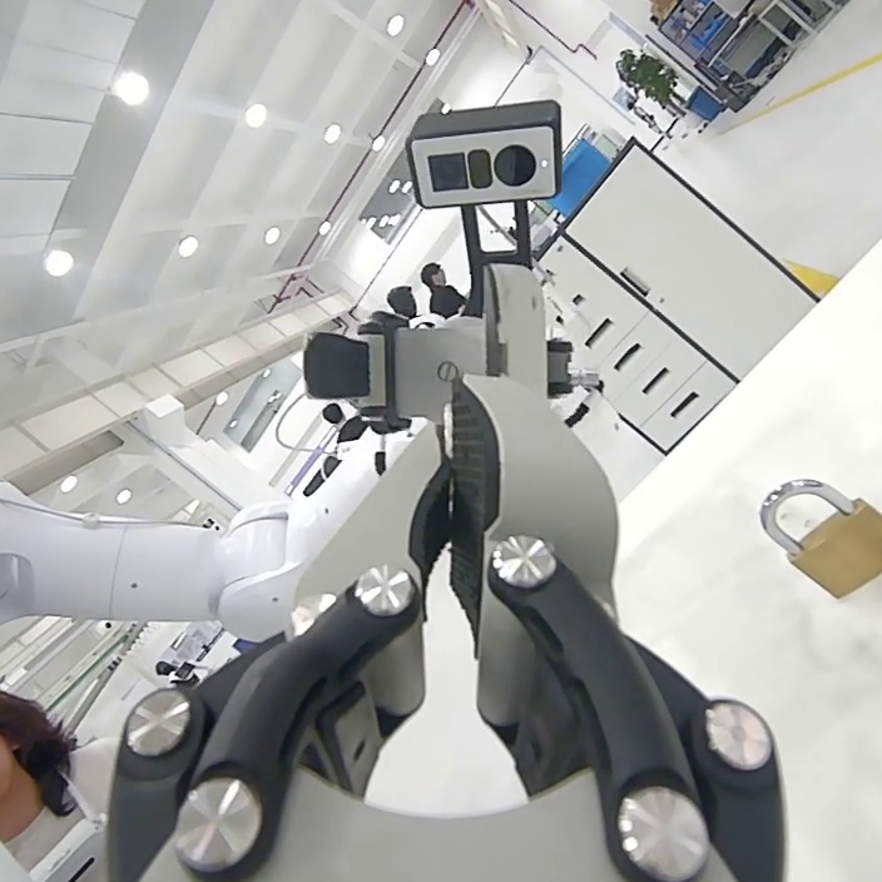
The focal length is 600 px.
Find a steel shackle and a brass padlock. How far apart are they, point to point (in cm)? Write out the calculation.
Steel shackle: at (782, 494), depth ≈ 28.1 cm
Brass padlock: at (855, 545), depth ≈ 27.4 cm
Gap in the image plane ≈ 4.0 cm
Depth gap = 28.1 - 27.4 = 0.7 cm
Total distance = √(gap in the image plane² + depth gap²) = √(4.0² + 0.7²) = 4.1 cm
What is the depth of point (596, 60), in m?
5.945
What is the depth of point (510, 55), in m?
6.094
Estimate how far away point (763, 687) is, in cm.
28.9
